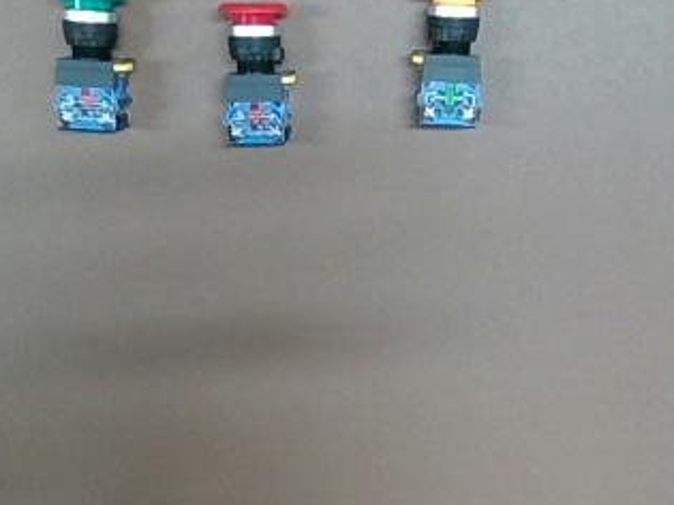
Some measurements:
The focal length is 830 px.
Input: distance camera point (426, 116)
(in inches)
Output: 18 in
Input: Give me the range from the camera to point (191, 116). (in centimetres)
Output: 50 cm
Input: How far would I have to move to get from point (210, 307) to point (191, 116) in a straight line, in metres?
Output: 0.12 m
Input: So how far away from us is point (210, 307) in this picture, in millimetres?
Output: 525 mm
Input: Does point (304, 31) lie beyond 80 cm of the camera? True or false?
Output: False
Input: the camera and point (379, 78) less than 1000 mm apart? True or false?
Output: True
